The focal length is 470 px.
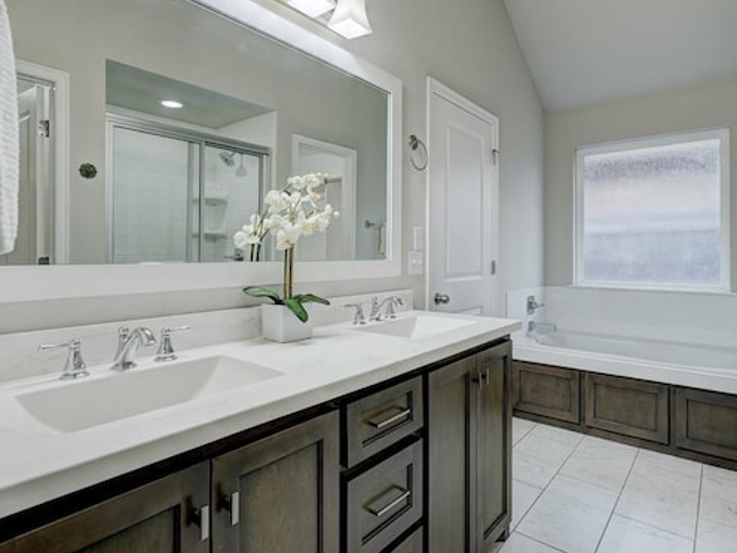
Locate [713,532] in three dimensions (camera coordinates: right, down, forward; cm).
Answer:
(140, 104, 189)

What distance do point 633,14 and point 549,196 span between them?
1.45 metres

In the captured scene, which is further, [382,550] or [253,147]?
[253,147]

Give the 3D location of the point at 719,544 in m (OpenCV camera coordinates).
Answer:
(1.37, 1.04, 1.81)

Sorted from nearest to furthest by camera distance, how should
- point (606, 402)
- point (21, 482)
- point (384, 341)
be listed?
point (21, 482) → point (384, 341) → point (606, 402)

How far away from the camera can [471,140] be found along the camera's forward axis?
2.81m

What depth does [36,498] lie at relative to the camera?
25.1 inches

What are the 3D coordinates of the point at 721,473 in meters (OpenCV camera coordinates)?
(1.81, 1.01, 2.38)

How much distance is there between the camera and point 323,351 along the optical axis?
52.4 inches

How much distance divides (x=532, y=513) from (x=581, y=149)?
297cm

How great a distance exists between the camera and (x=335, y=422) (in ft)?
3.49

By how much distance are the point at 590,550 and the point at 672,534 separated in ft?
1.25

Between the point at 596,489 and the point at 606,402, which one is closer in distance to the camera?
the point at 596,489

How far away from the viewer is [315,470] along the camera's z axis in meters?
1.03

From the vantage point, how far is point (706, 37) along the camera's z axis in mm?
2982

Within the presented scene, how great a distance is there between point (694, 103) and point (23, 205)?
4047 mm

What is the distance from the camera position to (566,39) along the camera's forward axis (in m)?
3.31

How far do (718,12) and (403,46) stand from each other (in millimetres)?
2191

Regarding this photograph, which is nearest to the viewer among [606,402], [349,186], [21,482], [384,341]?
[21,482]

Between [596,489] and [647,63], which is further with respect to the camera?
[647,63]

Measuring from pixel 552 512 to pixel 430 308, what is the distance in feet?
3.49

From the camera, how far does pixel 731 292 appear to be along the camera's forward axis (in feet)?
10.5

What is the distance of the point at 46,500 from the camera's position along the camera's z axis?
649 millimetres
